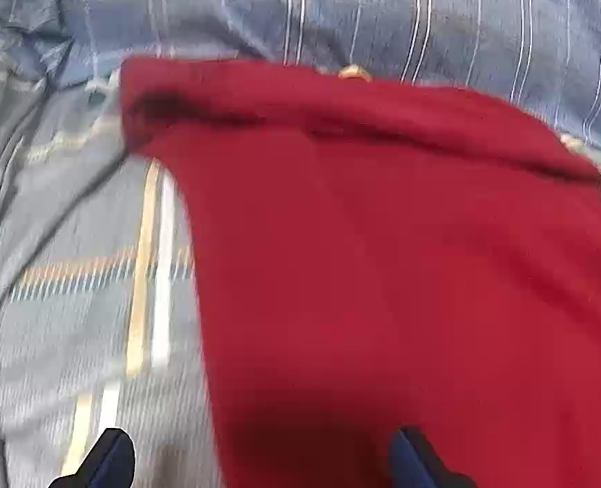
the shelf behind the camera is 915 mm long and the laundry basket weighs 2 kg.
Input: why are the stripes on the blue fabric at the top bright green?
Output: they're not green, they're whitish
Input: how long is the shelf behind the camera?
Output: the shelf behind the camera is 915 mm long.
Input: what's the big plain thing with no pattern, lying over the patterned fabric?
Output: a piece of red cloth
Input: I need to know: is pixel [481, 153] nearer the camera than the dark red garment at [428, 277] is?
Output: no
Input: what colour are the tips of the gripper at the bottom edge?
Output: the gripper tips are dark, mostly black and navy blue.
